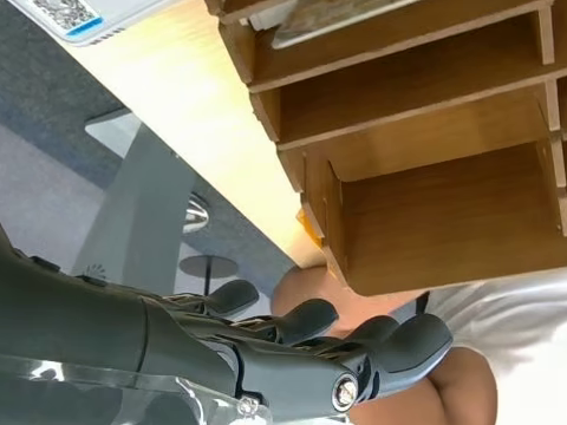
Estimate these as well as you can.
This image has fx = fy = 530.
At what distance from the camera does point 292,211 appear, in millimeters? Approximately 484 mm.
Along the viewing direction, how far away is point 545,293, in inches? Estimated at 28.7 in.
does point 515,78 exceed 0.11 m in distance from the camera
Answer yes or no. yes
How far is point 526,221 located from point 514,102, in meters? Straight line: 0.053 m.
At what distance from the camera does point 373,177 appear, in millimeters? 272 mm, roughly.
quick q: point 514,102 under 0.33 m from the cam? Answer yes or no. yes
